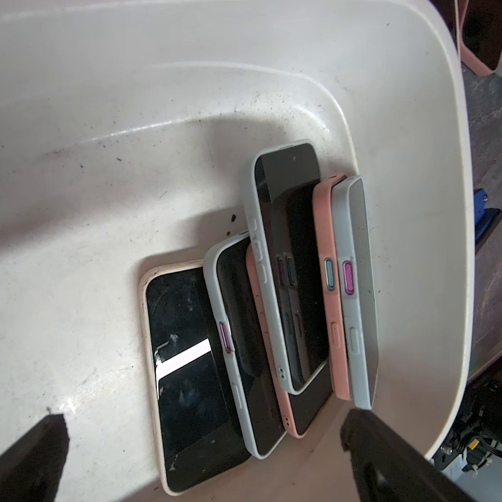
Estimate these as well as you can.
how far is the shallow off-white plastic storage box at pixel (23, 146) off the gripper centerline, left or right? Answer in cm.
9.2 cm to the left

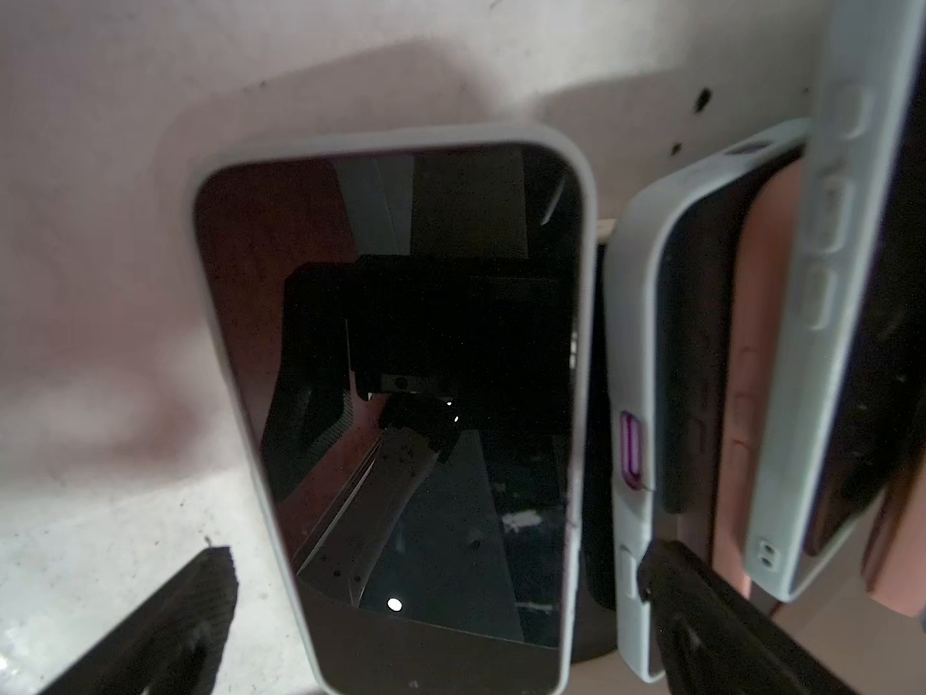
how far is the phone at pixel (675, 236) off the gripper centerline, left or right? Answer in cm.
4.2 cm to the right

